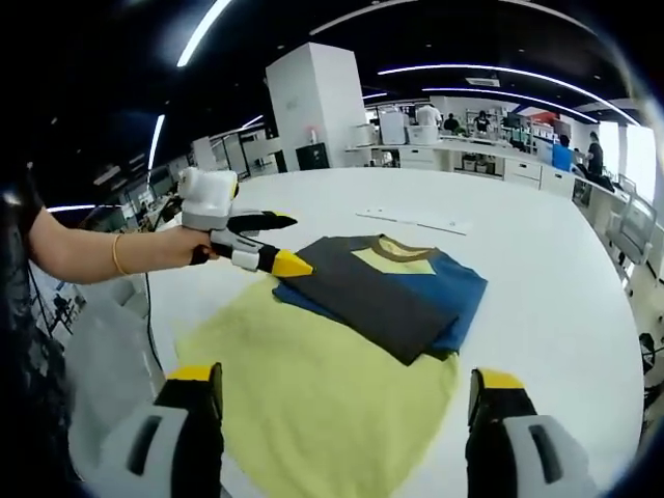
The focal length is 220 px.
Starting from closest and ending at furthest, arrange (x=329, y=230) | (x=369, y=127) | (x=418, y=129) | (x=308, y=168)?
(x=329, y=230), (x=418, y=129), (x=369, y=127), (x=308, y=168)

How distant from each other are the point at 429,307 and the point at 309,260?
0.24 m

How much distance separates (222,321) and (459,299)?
0.37 metres

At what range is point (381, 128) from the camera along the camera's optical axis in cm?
210.1

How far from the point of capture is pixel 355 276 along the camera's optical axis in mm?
355

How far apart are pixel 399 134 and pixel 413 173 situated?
1.59 m

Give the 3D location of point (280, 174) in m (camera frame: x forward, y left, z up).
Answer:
(1.519, 0.471, 0.709)

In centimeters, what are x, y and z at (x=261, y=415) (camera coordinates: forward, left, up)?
(18.7, 8.7, -16.0)

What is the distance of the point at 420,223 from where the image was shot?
1.587 feet

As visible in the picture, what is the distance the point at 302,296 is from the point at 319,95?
9.330 ft

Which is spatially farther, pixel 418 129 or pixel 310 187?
pixel 418 129

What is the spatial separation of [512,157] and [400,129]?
1.24m

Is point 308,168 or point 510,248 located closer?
point 510,248

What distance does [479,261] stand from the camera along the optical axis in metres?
0.34

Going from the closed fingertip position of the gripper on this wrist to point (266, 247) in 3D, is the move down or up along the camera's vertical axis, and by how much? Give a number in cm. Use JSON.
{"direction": "up", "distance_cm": 8.0}

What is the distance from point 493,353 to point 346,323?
7.62 inches

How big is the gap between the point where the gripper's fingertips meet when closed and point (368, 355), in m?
0.12

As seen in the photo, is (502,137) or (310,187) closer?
(310,187)

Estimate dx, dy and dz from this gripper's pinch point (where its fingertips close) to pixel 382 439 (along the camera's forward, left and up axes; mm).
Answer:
(27, -25, -103)

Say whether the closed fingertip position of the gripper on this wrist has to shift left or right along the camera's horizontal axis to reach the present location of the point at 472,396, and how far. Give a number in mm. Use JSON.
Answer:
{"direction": "right", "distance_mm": 53}

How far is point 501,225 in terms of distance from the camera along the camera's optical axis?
42.6 cm

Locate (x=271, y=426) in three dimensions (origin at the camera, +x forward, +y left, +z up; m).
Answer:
(0.175, 0.074, -0.165)

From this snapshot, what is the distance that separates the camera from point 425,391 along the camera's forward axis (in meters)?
0.19

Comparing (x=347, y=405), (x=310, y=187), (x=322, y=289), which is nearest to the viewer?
(x=347, y=405)

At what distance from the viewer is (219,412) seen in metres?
0.07

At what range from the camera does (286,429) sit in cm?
17.3

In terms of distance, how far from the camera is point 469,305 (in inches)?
10.07
